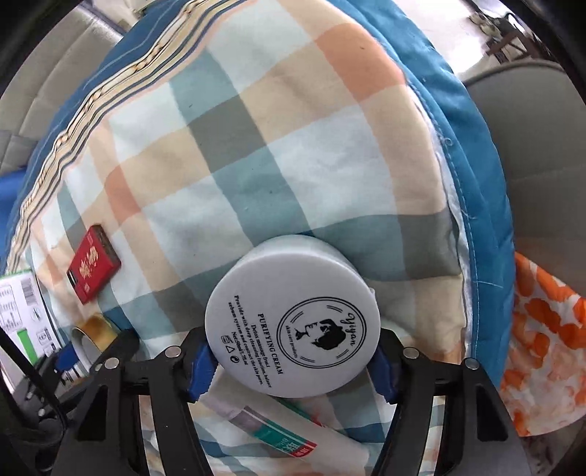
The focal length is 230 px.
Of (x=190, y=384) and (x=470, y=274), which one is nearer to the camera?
(x=190, y=384)

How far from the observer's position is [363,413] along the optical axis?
0.450 ft

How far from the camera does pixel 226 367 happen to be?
0.285 ft

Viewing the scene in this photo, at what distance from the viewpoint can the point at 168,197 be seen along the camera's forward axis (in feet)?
0.388

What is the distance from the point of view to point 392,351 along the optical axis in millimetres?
79

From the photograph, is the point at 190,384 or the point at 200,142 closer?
the point at 190,384

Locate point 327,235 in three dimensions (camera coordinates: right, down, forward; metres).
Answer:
(0.018, -0.007, 0.111)

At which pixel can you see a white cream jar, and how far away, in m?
(293,331), 0.081 m

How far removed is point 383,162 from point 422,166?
0.018 metres

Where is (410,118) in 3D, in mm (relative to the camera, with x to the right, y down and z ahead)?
(52, -57, 76)

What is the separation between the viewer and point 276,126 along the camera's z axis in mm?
100

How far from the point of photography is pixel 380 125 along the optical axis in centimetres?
8.2

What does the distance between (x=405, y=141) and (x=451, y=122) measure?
0.141ft

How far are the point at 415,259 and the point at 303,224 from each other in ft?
0.196

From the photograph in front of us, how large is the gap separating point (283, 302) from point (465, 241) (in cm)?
9.3

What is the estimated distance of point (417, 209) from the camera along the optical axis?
9.1 cm

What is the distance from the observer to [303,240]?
0.320 ft
